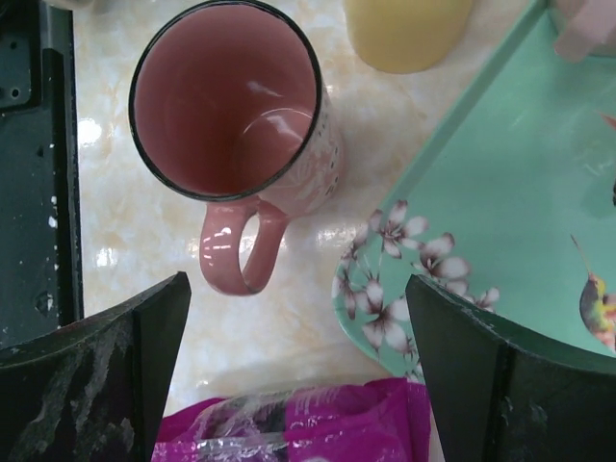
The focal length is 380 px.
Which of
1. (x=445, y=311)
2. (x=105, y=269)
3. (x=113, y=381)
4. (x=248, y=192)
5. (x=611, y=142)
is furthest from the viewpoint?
(x=105, y=269)

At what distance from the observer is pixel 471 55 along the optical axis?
0.253m

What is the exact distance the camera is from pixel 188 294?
0.477 feet

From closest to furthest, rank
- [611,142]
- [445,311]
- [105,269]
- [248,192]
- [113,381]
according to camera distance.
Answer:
[113,381] → [445,311] → [248,192] → [611,142] → [105,269]

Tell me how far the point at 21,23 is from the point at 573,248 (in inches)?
17.70

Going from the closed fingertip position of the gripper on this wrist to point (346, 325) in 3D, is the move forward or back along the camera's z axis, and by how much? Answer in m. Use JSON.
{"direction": "forward", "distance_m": 0.095}

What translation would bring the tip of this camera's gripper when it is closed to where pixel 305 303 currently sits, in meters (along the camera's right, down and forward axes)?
(0.002, 0.029, 0.117)

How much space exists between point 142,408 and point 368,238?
0.175 m

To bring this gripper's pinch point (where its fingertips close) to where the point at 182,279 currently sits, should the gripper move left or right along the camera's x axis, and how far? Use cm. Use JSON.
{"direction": "left", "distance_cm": 4.3}

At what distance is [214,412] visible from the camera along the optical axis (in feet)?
0.750

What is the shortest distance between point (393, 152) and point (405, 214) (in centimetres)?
4.4

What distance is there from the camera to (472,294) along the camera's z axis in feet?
0.798

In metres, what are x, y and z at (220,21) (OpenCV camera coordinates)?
(-0.039, -0.094, 0.166)

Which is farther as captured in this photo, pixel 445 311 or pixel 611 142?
pixel 611 142

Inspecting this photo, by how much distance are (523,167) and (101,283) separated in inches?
12.48

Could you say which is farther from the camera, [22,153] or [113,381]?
[22,153]

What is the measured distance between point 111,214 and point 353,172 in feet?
0.631

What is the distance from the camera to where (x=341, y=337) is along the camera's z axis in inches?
10.24

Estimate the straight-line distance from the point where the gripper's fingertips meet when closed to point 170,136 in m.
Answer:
0.099

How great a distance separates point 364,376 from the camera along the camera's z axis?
10.04 inches

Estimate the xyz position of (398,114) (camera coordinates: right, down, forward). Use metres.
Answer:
(0.063, -0.083, 0.260)

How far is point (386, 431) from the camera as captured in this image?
0.194m

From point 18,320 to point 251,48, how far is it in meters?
0.289

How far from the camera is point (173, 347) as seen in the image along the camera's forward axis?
0.417ft

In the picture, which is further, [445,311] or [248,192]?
[248,192]

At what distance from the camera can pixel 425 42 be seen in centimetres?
23.0

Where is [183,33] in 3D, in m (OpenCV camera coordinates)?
(-0.056, -0.090, 0.167)
